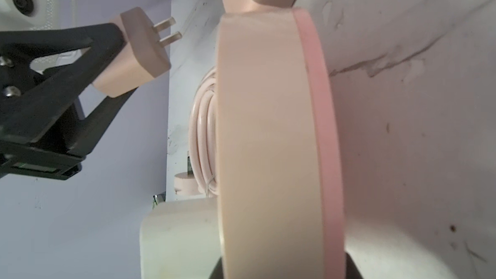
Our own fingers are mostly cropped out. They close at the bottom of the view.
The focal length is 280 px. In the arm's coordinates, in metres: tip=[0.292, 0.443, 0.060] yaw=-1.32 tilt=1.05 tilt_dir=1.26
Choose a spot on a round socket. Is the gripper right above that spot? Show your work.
Round socket: at (276, 146)
Where the gripper would land: (370, 238)
Offset right in the picture ~ 0.021 m, ignoring height (the point only appears left of the landing spot because of the viewpoint)
Offset up in the picture ~ 0.042 m
Picture right, in the arm's axes = (cos(yaw), sin(yaw)) = (cos(-1.32), sin(-1.32)) = (0.248, -0.969)
Picture up, in the arm's axes = (-sin(yaw), cos(yaw)) = (0.969, 0.248)
Move = offset right * picture right + offset up * picture up = 0.021 * (0.248, -0.969) + 0.042 * (0.969, 0.248) = (0.046, -0.010) m
Goal = tip + move = (0.292, 0.443) + (0.046, -0.010) = (0.338, 0.433) m
Length of the move = sqrt(0.046**2 + (-0.010)**2) = 0.047 m
Lined up (within 0.02 m)? 0.047 >= 0.02, so no
